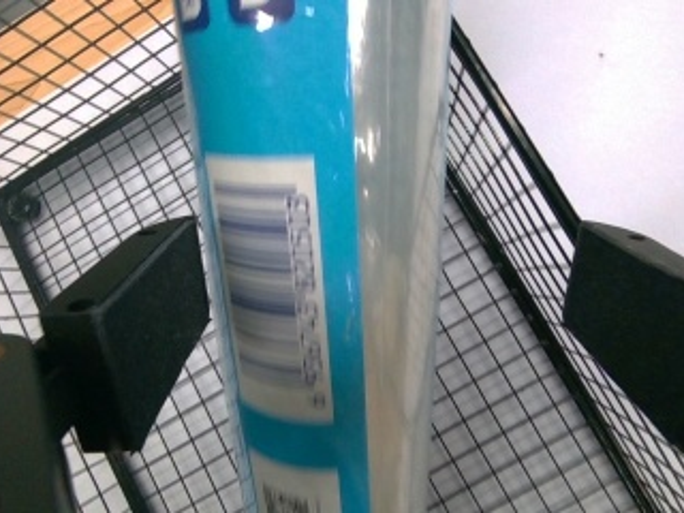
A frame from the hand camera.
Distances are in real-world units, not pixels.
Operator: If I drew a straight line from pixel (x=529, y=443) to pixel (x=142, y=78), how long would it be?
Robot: 24.4 cm
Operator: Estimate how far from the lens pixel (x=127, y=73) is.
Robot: 21.2 cm
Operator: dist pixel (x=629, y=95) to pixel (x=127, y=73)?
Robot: 22.6 cm
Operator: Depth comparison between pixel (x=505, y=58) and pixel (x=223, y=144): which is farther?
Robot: pixel (x=505, y=58)
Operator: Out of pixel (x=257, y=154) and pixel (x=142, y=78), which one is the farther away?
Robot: pixel (x=142, y=78)
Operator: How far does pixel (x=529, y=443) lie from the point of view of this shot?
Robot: 20.2 cm
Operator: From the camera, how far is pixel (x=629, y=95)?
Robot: 20.2 cm
